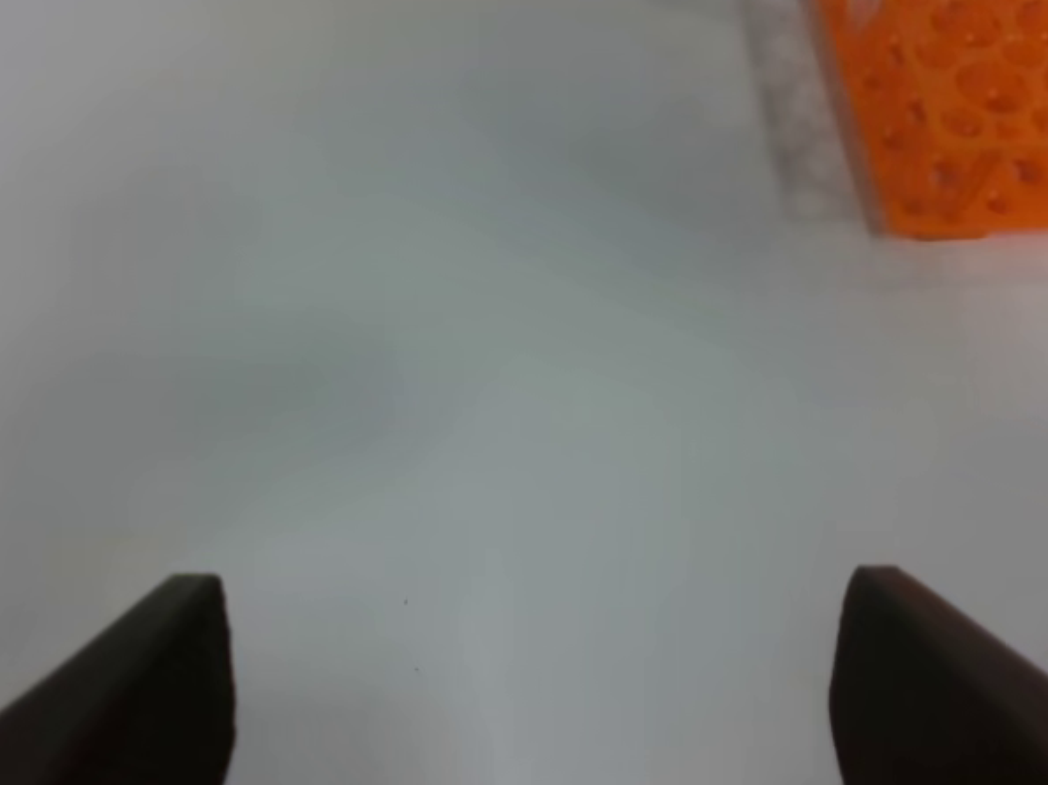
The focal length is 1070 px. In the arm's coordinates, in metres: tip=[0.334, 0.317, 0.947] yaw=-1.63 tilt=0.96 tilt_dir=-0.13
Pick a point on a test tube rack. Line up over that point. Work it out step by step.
Test tube rack: pixel (946, 97)
Where the gripper would land: below the picture
Error right in the picture ~ 0.178 m
Error up in the picture ~ 0.262 m
Picture right, in the arm's axes = (cos(yaw), sin(yaw)) = (cos(-1.63), sin(-1.63)) = (-0.059, -0.998)
Picture up, in the arm's axes = (-sin(yaw), cos(yaw)) = (0.998, -0.059)
Move = error right * picture right + error up * picture up = 0.178 * (-0.059, -0.998) + 0.262 * (0.998, -0.059) = (0.251, -0.193) m
New position = tip + move = (0.334, 0.317) + (0.251, -0.193) = (0.585, 0.124) m
Distance to move = sqrt(0.251**2 + (-0.193)**2) = 0.317 m
Already lined up (within 0.02 m)? 0.317 >= 0.02, so no
